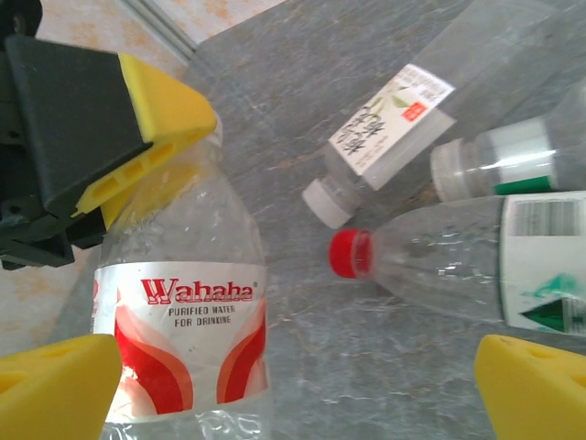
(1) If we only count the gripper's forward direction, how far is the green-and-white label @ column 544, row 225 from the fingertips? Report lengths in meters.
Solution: The green-and-white label @ column 544, row 225 is 0.067 m ahead.
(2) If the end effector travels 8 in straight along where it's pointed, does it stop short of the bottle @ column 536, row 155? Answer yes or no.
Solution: no
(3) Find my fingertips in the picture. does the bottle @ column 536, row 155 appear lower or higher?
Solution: The bottle @ column 536, row 155 is higher in the picture.
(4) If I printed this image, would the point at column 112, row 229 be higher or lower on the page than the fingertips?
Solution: In the image, the point at column 112, row 229 appears higher than the fingertips.
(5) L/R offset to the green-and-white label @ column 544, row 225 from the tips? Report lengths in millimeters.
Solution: Around 106 mm right.
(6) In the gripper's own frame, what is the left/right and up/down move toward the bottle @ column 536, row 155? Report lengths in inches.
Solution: Move 4.8 in right and 0.9 in up.
